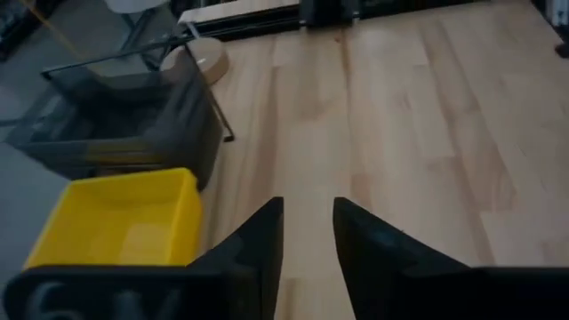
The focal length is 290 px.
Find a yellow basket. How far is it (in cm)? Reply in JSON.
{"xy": [116, 221], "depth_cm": 39.2}
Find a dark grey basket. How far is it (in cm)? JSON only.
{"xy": [124, 116], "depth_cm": 43.4}
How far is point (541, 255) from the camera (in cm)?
28.9
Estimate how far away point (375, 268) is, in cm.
7.0
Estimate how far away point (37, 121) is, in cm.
35.7
